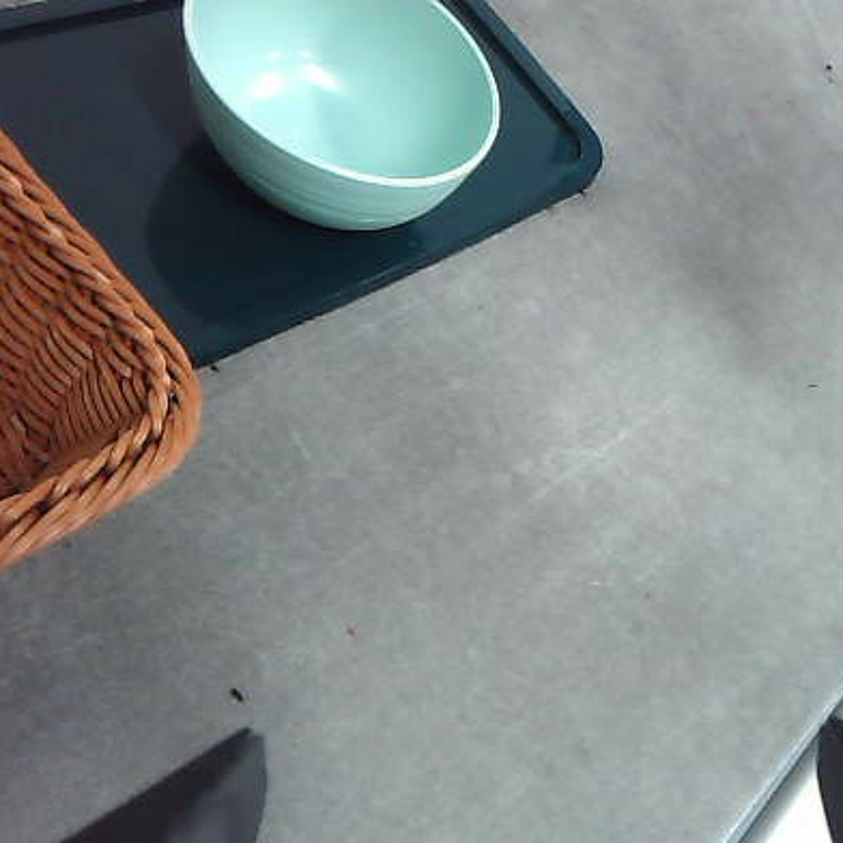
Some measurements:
Q1. The bowl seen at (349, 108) is to the right of the end effector, true?
A1. no

Q2. do i go right to grab the basket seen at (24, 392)?
A2. no

Q3. wrist cam: the bowl above or below the jaws' center line, how far
In mm, please. A rough figure will do.
A3. up: 89 mm

Q4. If I'm looking through this camera, how far away is the basket, in mm? A rough figure will do.
A4. 308 mm

